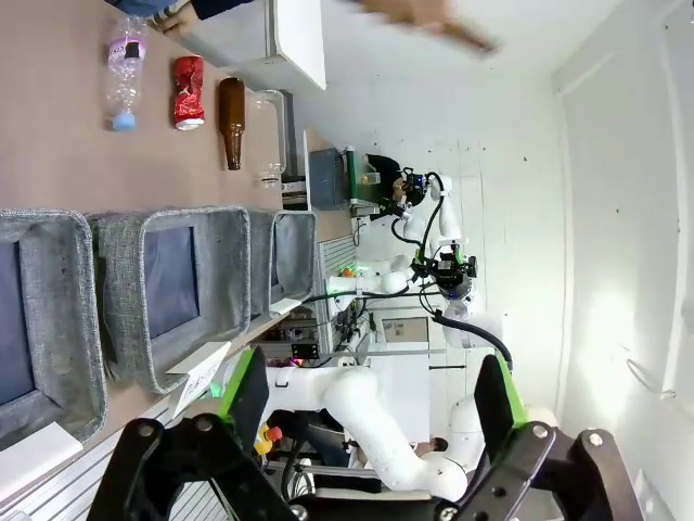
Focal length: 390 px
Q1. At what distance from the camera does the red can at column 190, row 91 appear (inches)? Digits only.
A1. 23.0

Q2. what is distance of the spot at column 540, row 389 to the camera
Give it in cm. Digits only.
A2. 401.8

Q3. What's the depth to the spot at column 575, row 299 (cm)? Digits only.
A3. 357.9

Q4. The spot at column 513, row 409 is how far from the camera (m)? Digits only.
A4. 0.101

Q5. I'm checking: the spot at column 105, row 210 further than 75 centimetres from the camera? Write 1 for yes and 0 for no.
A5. 0

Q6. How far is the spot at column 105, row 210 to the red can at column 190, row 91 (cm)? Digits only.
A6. 26.2

